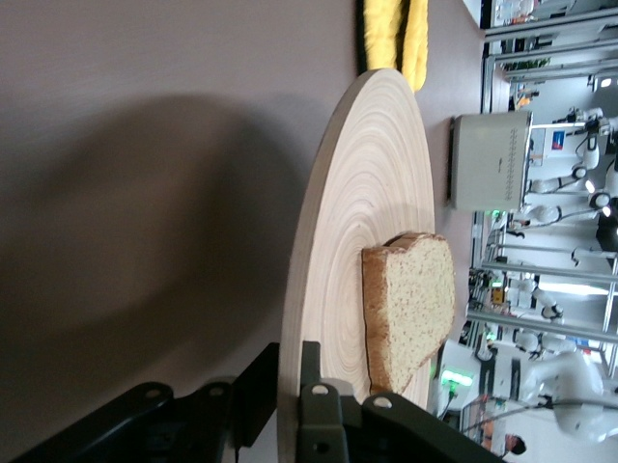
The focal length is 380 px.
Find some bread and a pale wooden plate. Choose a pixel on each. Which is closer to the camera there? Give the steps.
Bread: at (408, 274), depth ≈ 24.9 cm
Pale wooden plate: at (370, 190), depth ≈ 22.5 cm
Comparison: 22.5 < 24.9
Answer: pale wooden plate
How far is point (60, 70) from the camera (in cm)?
14.3
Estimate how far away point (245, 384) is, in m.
0.123
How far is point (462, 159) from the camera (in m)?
0.936
